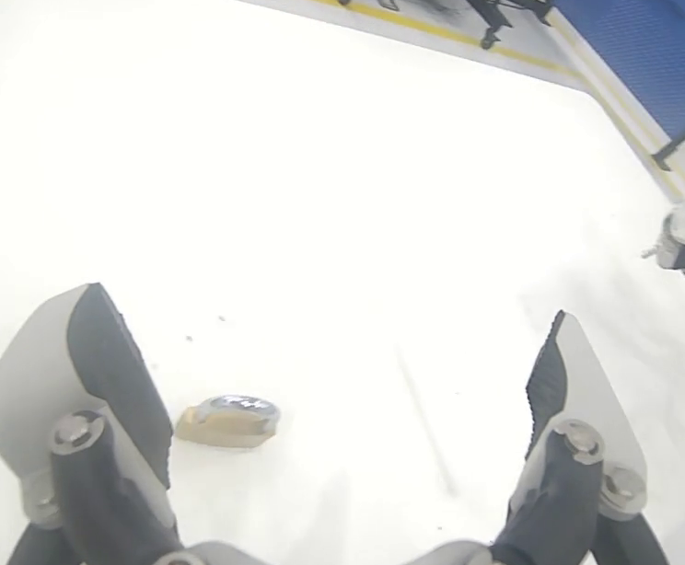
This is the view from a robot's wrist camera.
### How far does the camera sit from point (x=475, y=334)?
35.1 centimetres

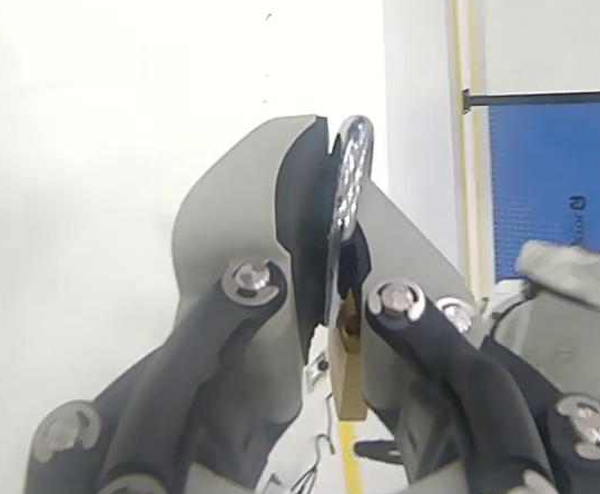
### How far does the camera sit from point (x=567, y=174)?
276.7 centimetres

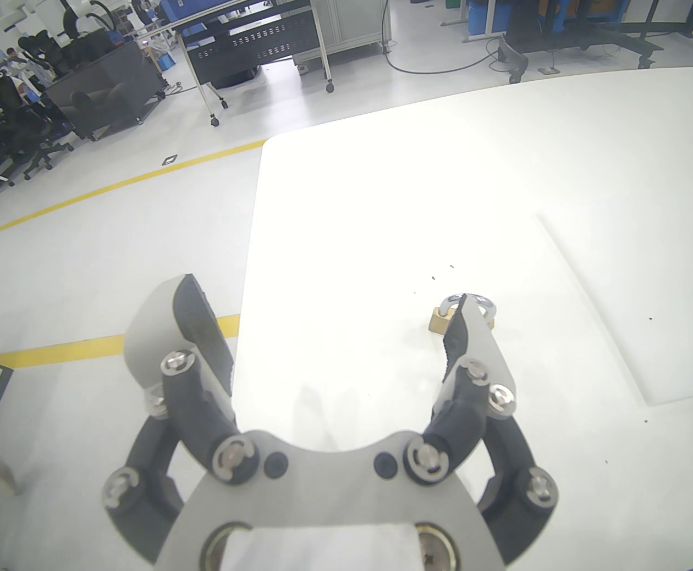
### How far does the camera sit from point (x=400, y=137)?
39.3 centimetres

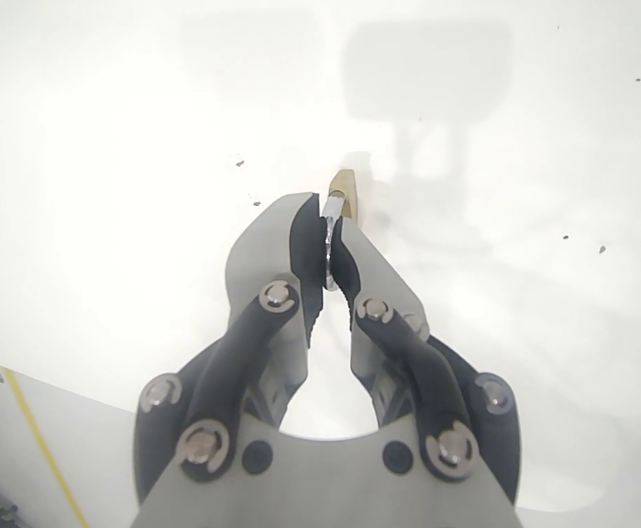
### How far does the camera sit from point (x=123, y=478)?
197.4 centimetres

